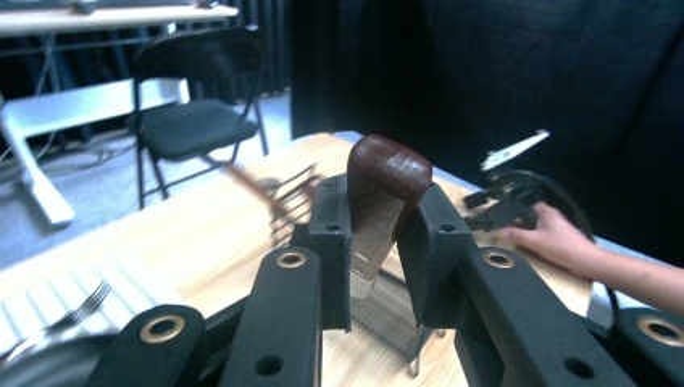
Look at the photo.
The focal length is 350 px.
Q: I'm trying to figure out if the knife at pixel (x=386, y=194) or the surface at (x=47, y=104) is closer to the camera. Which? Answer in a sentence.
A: The knife at pixel (x=386, y=194) is the nearer one.
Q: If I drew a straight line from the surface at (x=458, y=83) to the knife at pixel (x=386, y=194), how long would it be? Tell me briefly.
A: 1.40m
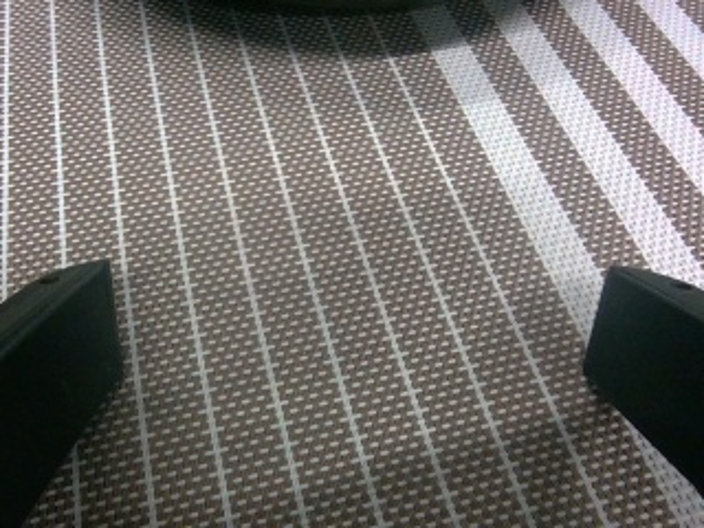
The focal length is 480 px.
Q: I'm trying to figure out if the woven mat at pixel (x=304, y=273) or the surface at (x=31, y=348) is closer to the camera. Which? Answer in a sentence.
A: The surface at (x=31, y=348) is the nearer one.
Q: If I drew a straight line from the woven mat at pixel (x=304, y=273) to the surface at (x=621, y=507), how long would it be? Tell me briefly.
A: 0.07m
